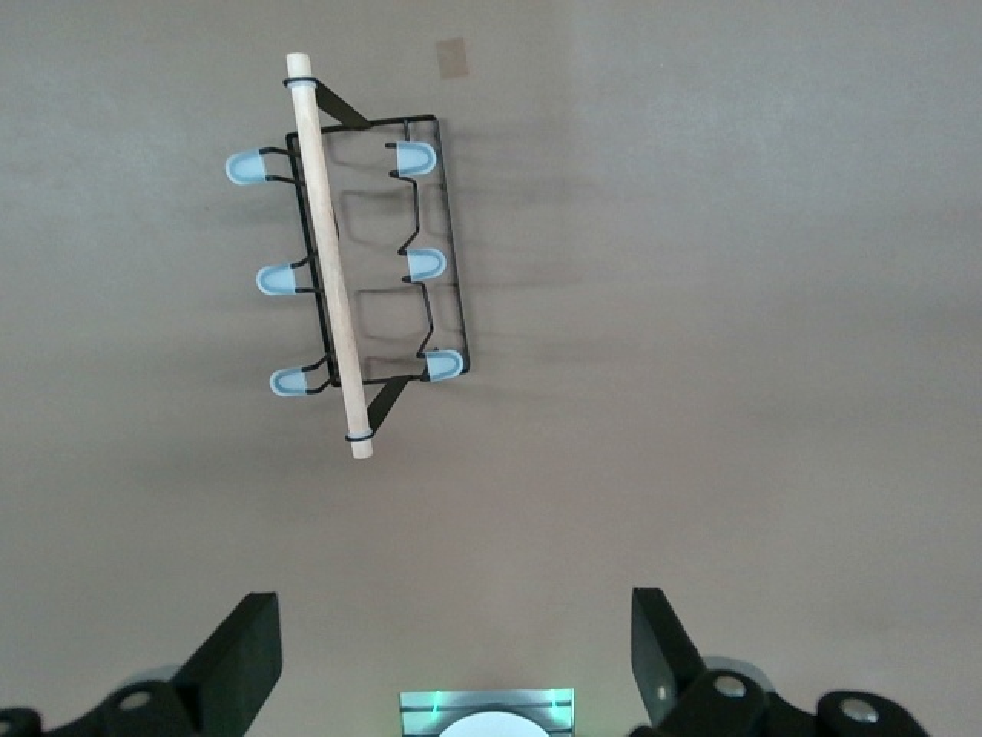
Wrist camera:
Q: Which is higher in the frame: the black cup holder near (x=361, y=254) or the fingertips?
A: the black cup holder near (x=361, y=254)
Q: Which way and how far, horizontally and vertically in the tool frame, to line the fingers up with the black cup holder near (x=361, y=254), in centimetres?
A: left 11.2 cm, up 13.8 cm
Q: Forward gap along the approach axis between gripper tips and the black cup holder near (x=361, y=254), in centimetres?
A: 38.6 cm
